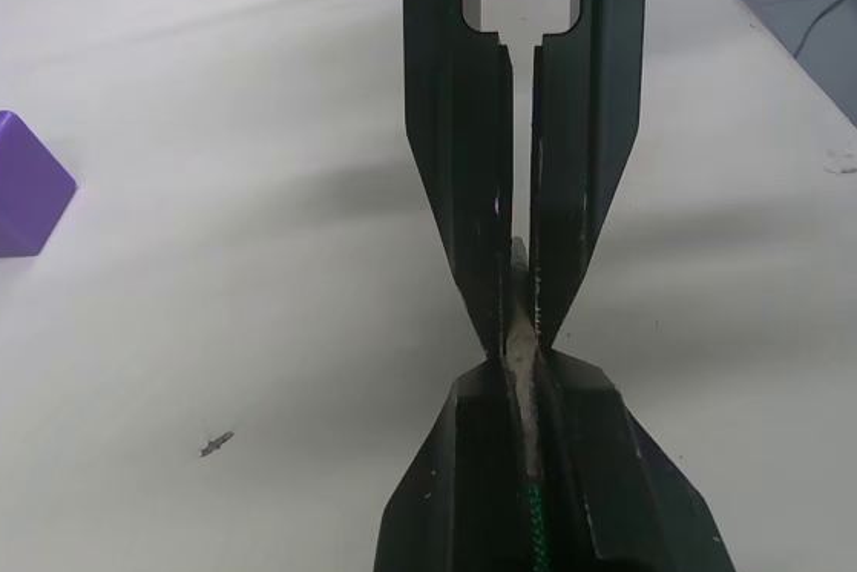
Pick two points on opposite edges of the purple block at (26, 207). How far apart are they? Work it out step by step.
Physical size ≈ 3.6 cm
Endpoints: (26, 126), (26, 255)
Size in the image = 255 - 126 = 129 px
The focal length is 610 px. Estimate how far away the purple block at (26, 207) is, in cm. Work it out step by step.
Depth = focal length × physical size / size in the image = 610 × 3.6 / 129 = 17.0 cm
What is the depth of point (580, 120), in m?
0.09
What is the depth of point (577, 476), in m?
0.06
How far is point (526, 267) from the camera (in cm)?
9.6
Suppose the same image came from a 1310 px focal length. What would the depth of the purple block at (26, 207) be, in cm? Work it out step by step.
Depth = focal length × physical size / size in the image = 1310 × 3.6 / 129 = 36.6 cm
